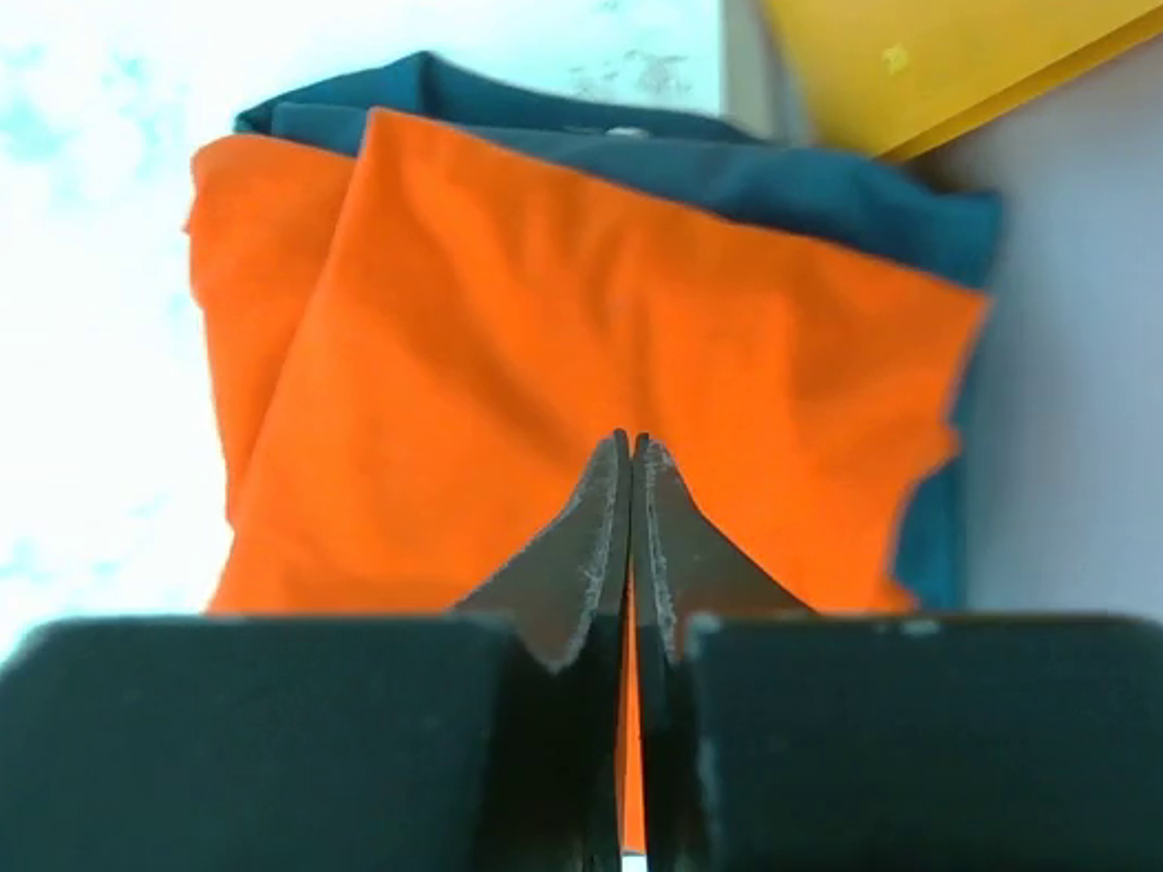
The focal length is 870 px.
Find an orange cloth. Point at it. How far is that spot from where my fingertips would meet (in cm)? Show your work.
Where the fingertips would meet: pixel (633, 465), depth ≈ 14.9 cm
Orange cloth: pixel (440, 310), depth ≈ 23.8 cm
Ahead = object depth - fingertip depth = 23.8 - 14.9 = 8.9 cm
Right of the fingertips ≈ -5.4 cm
Down from the fingertips ≈ -3.0 cm
Total distance = sqrt(ahead^2 + right^2 + down^2) = sqrt(8.9^2 + (-5.4)^2 + (-3.0)^2) = 10.8 cm
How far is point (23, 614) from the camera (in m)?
0.308
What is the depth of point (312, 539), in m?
0.245
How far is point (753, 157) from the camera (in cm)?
27.5
